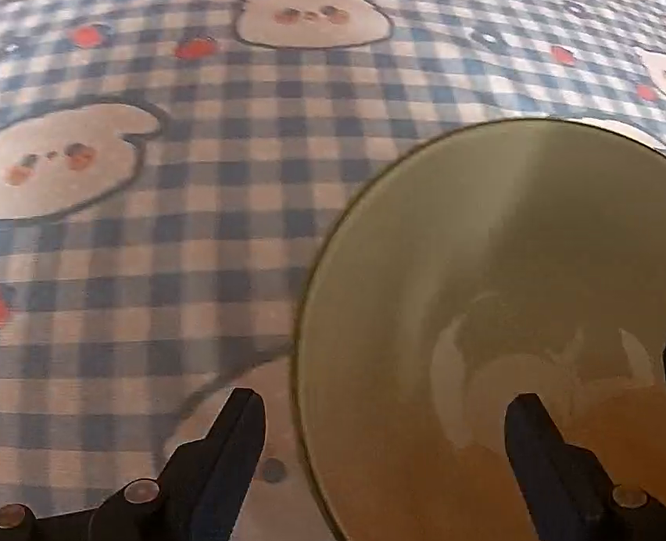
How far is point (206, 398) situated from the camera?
173 millimetres

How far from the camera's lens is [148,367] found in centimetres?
17.5

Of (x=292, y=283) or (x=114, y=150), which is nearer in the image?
(x=292, y=283)

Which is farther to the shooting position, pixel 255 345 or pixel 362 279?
pixel 255 345

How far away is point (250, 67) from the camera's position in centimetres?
25.5

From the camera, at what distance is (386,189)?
4.11 inches

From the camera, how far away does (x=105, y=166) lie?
0.701ft

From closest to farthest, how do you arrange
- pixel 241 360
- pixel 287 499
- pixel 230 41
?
pixel 287 499 < pixel 241 360 < pixel 230 41

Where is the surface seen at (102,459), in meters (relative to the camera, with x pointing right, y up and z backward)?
(-0.088, -0.070, -0.156)

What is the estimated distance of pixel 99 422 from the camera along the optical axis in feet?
0.533

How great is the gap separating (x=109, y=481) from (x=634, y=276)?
18.8cm

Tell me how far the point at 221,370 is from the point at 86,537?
11.1 centimetres

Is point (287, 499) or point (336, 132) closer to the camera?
point (287, 499)

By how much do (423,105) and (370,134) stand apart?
4.1cm

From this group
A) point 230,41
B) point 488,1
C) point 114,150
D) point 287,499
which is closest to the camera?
point 287,499

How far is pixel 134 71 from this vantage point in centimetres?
24.5

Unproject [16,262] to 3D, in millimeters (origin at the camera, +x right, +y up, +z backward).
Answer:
(-146, 4, -186)

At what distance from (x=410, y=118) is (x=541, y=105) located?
3.74 inches

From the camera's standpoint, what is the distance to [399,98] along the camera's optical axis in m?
0.257

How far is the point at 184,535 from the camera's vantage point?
0.069 m

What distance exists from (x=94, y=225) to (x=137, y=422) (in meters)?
0.090

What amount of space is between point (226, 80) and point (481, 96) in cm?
14.9

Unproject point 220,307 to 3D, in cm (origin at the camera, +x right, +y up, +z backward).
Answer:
(-4.5, -1.5, -19.0)
